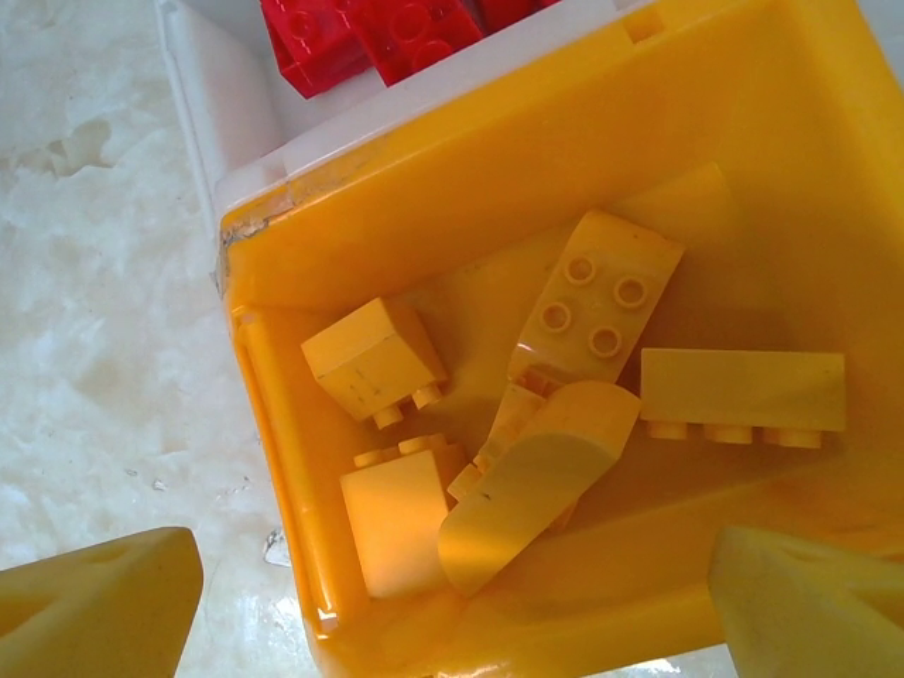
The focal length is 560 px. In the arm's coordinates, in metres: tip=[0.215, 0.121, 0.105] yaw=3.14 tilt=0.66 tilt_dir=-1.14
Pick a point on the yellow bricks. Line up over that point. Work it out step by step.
Yellow bricks: at (742, 396)
Where the gripper would land: (508, 516)
Gap right in the image: about 0.056 m
Gap up in the image: about 0.028 m
Image right, in the arm's axes = (cos(yaw), sin(yaw)) = (cos(3.14), sin(3.14)) = (-1.000, 0.002)
Image up, in the arm's axes = (-sin(yaw), cos(yaw)) = (-0.002, -1.000)
Move = gap right * image right + gap up * image up = 0.056 * (-1.000, 0.002) + 0.028 * (-0.002, -1.000) = (-0.056, -0.028) m
Goal = tip + move = (0.215, 0.121) + (-0.056, -0.028) = (0.159, 0.093) m
Length of the move = sqrt((-0.056)^2 + (-0.028)^2) = 0.063 m
Lined up before the move (within 0.02 m)? 0.063 >= 0.02, so no
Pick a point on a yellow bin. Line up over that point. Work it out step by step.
Yellow bin: at (763, 127)
Where the gripper would land: (508, 516)
Gap right in the image: about 0.064 m
Gap up in the image: about 0.092 m
Image right, in the arm's axes = (cos(yaw), sin(yaw)) = (cos(3.14), sin(3.14)) = (-1.000, 0.002)
Image up, in the arm's axes = (-sin(yaw), cos(yaw)) = (-0.002, -1.000)
Move = gap right * image right + gap up * image up = 0.064 * (-1.000, 0.002) + 0.092 * (-0.002, -1.000) = (-0.064, -0.092) m
Goal = tip + move = (0.215, 0.121) + (-0.064, -0.092) = (0.151, 0.029) m
Length of the move = sqrt((-0.064)^2 + (-0.092)^2) = 0.112 m
Lined up before the move (within 0.02 m)? 0.112 >= 0.02, so no
